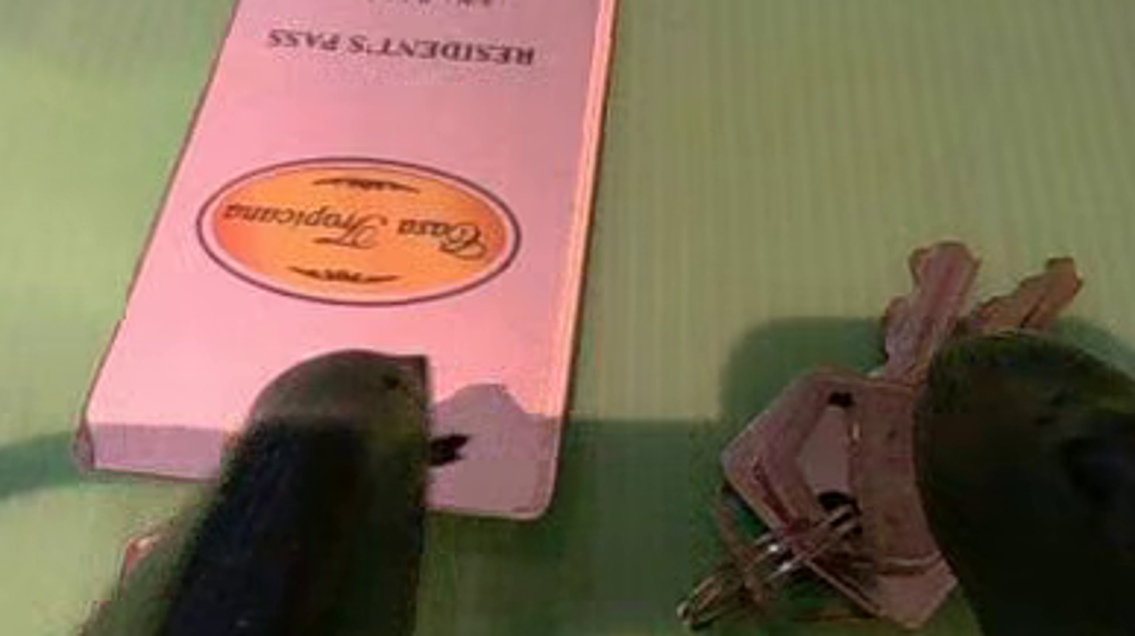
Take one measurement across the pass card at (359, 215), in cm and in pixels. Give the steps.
Physical size ≈ 5.6 cm
Opposite edges: (168, 192), (588, 244)
Apparent size = √((588 - 168)² + (244 - 192)²) = 423 px
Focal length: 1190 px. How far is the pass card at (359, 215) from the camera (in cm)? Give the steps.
Distance = focal length · physical size / apparent size = 1190 · 5.6 / 423 = 15.8 cm
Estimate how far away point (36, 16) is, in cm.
17.2
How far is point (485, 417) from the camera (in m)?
0.139
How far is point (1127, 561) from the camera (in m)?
0.071
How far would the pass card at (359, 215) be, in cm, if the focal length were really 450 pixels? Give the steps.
Distance = focal length · physical size / apparent size = 450 · 5.6 / 423 = 6.0 cm
